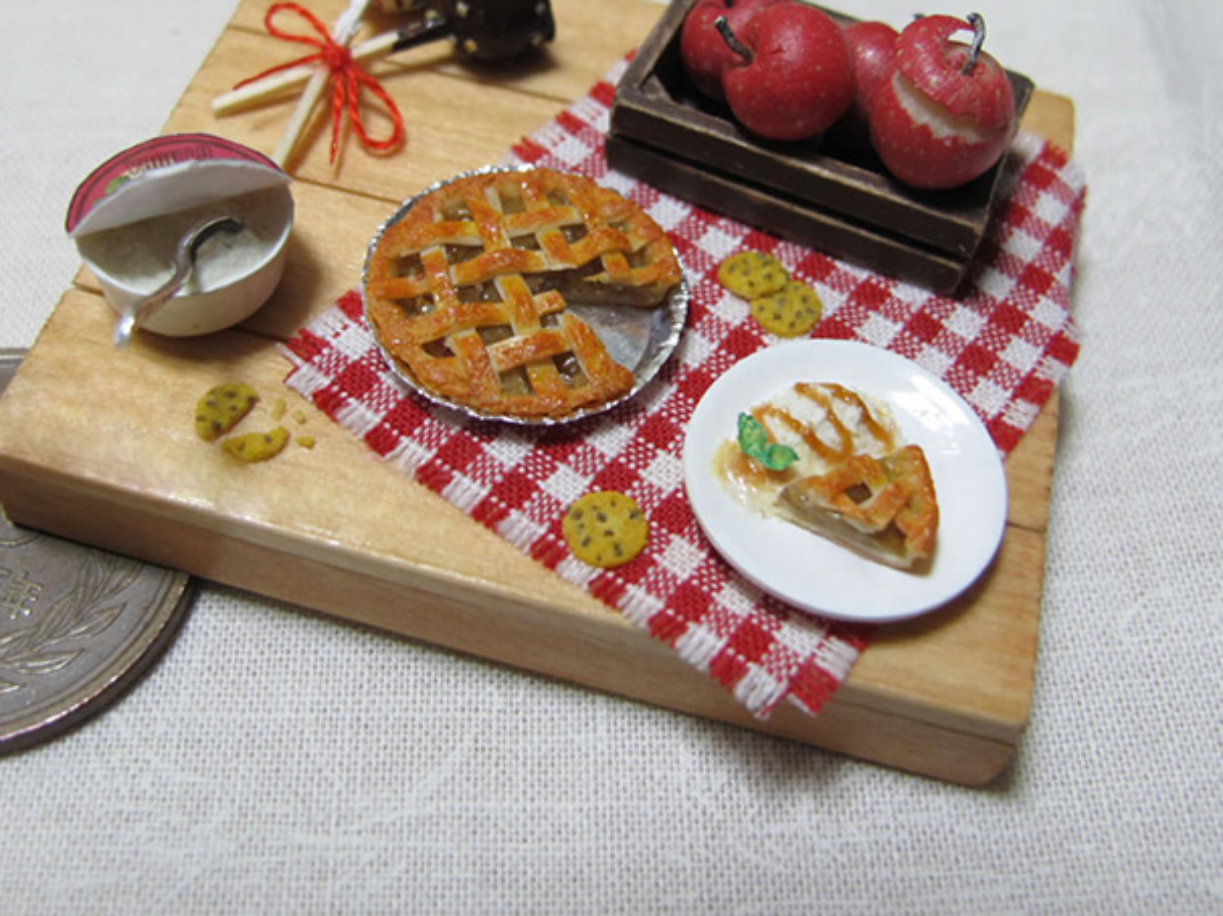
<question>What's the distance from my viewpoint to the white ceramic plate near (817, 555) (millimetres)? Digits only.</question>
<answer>89</answer>
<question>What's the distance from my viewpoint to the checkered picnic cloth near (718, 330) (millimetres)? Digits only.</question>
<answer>100</answer>
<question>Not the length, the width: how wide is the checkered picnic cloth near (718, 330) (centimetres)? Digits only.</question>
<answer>3.6</answer>
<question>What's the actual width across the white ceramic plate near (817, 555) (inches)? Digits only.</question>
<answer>0.7</answer>
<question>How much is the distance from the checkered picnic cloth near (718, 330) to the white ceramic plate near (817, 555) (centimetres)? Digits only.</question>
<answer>1.6</answer>
